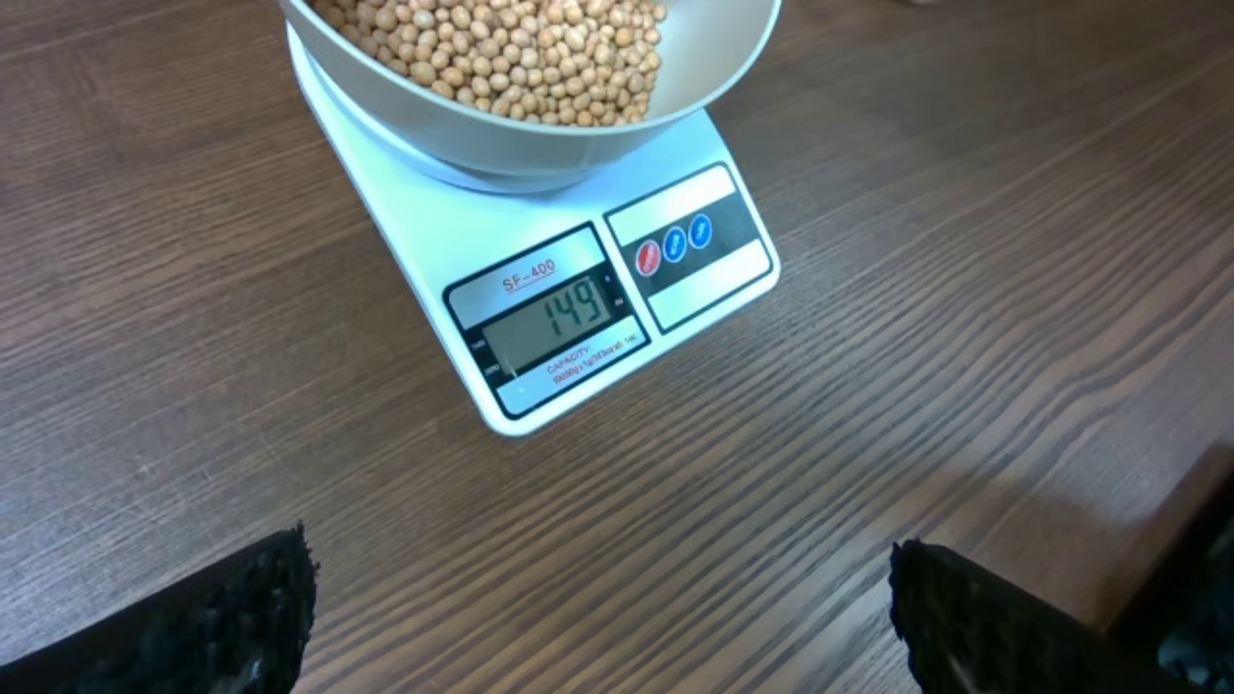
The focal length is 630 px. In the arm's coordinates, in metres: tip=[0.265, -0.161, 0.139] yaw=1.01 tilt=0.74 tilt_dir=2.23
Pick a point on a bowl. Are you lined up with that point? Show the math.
Bowl: at (718, 29)
Spot straight below the gripper: (494, 524)
Gap right in the image ≈ 0.061 m
Gap up in the image ≈ 0.174 m
Image right, in the arm's axes = (cos(yaw), sin(yaw)) = (cos(1.01), sin(1.01)) = (0.532, 0.847)
Image up, in the arm's axes = (-sin(yaw), cos(yaw)) = (-0.847, 0.532)
Move = gap right × image right + gap up × image up = 0.061 × (0.532, 0.847) + 0.174 × (-0.847, 0.532) = (-0.115, 0.144) m
Goal = tip + move = (0.265, -0.161) + (-0.115, 0.144) = (0.150, -0.017) m
Distance to move = √((-0.115)² + 0.144²) = 0.184 m
Lined up (within 0.02 m)? 0.184 ≥ 0.02, so no
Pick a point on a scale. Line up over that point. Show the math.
Scale: at (575, 270)
Spot straight below the gripper: (494, 524)
Gap right in the image ≈ 0.024 m
Gap up in the image ≈ 0.098 m
Image right, in the arm's axes = (cos(yaw), sin(yaw)) = (cos(1.01), sin(1.01)) = (0.532, 0.847)
Image up, in the arm's axes = (-sin(yaw), cos(yaw)) = (-0.847, 0.532)
Move = gap right × image right + gap up × image up = 0.024 × (0.532, 0.847) + 0.098 × (-0.847, 0.532) = (-0.070, 0.072) m
Goal = tip + move = (0.265, -0.161) + (-0.070, 0.072) = (0.195, -0.089) m
Distance to move = √((-0.070)² + 0.072²) = 0.100 m
Lined up before the move (within 0.02 m)? 0.100 ≥ 0.02, so no
